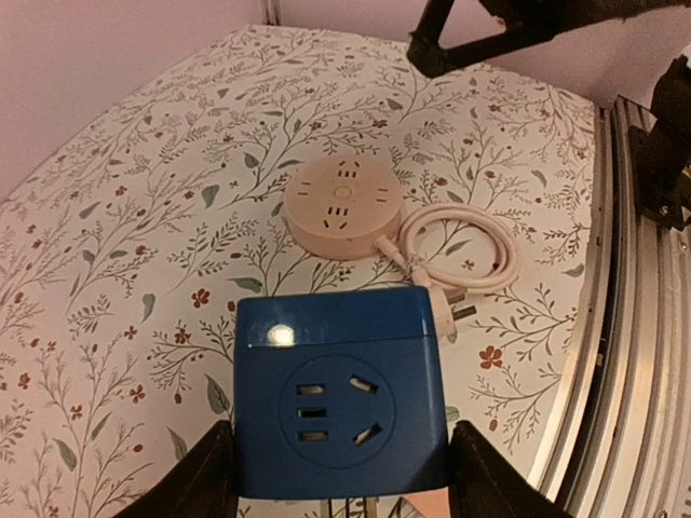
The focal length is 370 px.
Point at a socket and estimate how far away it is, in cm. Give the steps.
Pixel: (341, 200)
Edges: (284, 208), (402, 208)
Apparent span = 402 - 284 = 118 px
Physical span ≈ 9.5 cm
Depth = focal length · physical span / apparent span = 370 · 9.5 / 118 = 29.8 cm
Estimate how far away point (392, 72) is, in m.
0.498
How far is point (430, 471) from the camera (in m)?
0.083
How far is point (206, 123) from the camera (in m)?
0.440
